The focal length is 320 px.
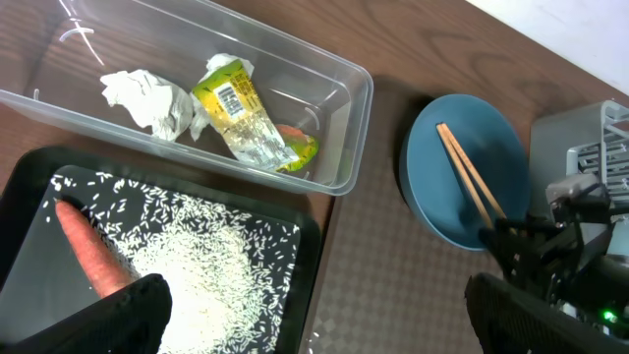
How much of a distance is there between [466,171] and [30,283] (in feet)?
1.672

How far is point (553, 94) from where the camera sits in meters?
0.569

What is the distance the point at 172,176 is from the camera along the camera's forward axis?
331 mm

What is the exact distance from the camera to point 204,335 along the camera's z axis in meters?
0.318

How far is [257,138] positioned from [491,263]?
378mm

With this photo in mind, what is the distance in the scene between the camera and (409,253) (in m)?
0.414

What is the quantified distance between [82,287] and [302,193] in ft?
0.761

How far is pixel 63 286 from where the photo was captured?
28.6 cm

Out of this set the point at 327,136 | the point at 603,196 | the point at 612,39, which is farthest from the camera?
the point at 612,39

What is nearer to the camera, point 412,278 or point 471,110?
point 412,278

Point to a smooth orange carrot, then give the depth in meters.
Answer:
[93, 261], 0.281 meters

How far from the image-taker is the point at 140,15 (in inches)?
12.11

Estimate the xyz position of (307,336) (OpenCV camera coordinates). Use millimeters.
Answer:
(-11, 176, 352)

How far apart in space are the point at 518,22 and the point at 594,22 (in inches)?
4.27

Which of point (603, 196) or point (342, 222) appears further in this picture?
point (342, 222)

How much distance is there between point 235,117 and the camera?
316mm

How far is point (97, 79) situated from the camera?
324 millimetres

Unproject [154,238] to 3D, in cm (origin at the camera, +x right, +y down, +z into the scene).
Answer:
(-16.2, 6.1, 31.6)
